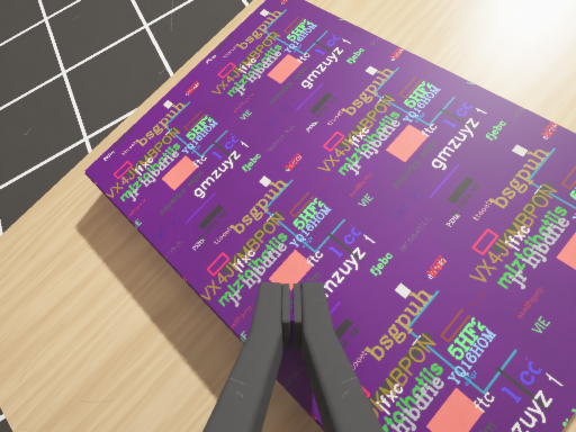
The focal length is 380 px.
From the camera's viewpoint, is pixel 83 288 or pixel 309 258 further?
pixel 83 288

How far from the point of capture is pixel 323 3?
0.213m

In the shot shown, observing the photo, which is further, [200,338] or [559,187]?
[200,338]

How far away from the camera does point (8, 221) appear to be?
20.1 centimetres

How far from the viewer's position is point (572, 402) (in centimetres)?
11.0

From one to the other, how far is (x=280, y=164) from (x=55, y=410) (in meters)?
0.139

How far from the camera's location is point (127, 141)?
7.15 inches

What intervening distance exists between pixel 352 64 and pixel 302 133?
4.1 centimetres

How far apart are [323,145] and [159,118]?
0.271 feet

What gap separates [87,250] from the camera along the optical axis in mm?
184

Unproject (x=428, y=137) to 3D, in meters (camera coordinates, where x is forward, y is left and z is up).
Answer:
(0.150, -0.056, 0.031)

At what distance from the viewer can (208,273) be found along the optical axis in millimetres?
148

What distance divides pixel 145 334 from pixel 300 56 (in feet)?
0.472

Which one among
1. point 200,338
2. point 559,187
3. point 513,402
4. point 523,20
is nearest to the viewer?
point 513,402

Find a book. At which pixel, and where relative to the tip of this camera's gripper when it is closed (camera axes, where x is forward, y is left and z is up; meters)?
(369, 217), offset (0.014, -0.030, 0.027)

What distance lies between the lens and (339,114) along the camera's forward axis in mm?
163

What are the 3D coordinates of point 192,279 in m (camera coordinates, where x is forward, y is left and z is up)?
(0.148, 0.037, -0.025)

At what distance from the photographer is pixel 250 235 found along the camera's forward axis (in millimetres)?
150
